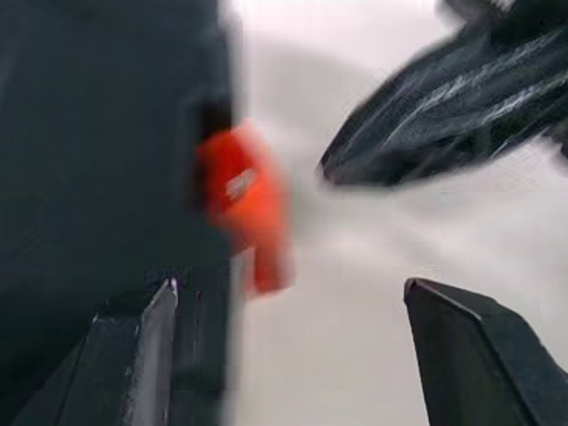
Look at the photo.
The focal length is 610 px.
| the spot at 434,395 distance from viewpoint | 9.2 centimetres |
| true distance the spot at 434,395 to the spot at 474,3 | 12.1 centimetres |
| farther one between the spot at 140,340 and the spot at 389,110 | the spot at 389,110 |
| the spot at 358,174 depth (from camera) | 16.3 centimetres |
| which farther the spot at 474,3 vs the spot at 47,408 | the spot at 474,3 |
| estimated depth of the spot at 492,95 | 15.8 centimetres |
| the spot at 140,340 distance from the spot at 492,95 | 11.8 centimetres |
